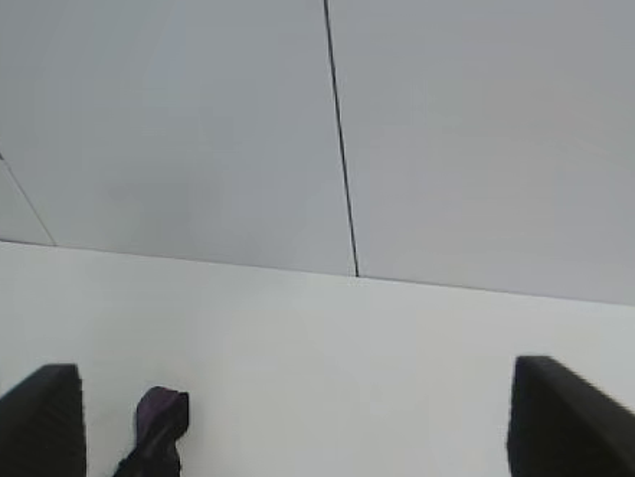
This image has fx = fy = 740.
How far does the camera sit from pixel (153,330)?
A) 126.3 cm B) 198.7 cm C) 80.3 cm
C
Between pixel (424,418) and pixel (578,110), which is at greater depth?
A) pixel (578,110) B) pixel (424,418)
B
Depth reading at pixel (432,346)?
A) 36.2 cm B) 76.9 cm C) 17.1 cm
B
